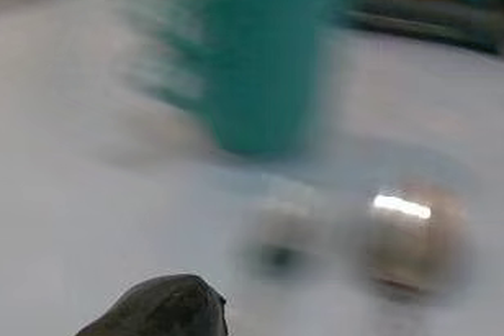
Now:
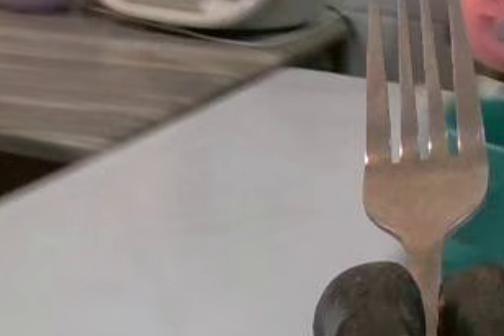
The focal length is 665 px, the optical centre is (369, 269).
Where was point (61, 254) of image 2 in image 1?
out of view
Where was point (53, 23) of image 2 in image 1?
out of view
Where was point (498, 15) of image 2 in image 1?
out of view
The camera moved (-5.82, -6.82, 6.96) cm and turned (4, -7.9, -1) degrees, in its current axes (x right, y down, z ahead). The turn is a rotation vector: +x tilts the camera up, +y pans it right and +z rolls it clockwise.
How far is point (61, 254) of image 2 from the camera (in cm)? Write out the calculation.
Match in image 1: out of view, so can't triangulate
Depth by eye ≈ 31.9 cm
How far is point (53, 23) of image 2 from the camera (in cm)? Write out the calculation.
Match in image 1: out of view, so can't triangulate
Depth by eye ≈ 83.0 cm
